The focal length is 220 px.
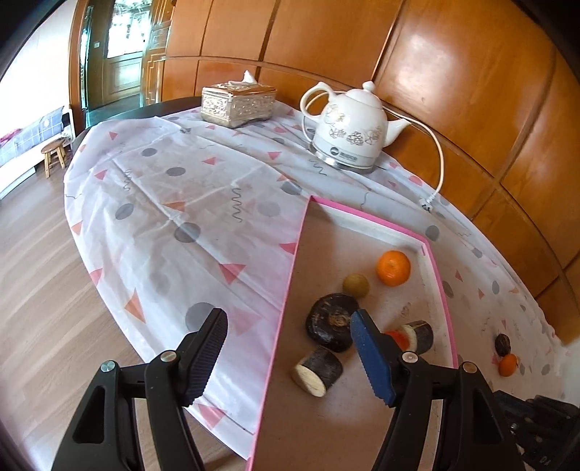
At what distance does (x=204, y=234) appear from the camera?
8.99 inches

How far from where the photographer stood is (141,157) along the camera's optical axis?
30.3 centimetres

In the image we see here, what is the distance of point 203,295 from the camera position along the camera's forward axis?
18.3 cm

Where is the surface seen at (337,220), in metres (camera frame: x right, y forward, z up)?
(0.064, 0.286, 0.041)

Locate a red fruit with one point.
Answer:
[397, 337]

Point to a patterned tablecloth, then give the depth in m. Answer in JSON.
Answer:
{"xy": [203, 202], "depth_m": 0.262}

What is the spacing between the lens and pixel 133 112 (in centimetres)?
45.2

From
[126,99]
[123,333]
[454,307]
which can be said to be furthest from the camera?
[126,99]

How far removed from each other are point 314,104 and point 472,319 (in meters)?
0.602

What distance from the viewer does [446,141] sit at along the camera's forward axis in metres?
0.379

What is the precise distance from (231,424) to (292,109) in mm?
711

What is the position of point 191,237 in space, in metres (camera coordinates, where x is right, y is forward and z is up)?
(-0.102, 0.220, 0.016)

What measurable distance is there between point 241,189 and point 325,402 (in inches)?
10.72

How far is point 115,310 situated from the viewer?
171mm

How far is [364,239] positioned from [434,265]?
0.105 metres

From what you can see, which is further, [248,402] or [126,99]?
[126,99]

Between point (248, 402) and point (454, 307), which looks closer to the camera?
point (248, 402)

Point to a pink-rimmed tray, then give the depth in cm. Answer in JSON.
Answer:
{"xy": [436, 284], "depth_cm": 23.3}

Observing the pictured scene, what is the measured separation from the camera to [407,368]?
65mm

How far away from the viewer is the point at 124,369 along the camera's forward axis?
6.1 centimetres
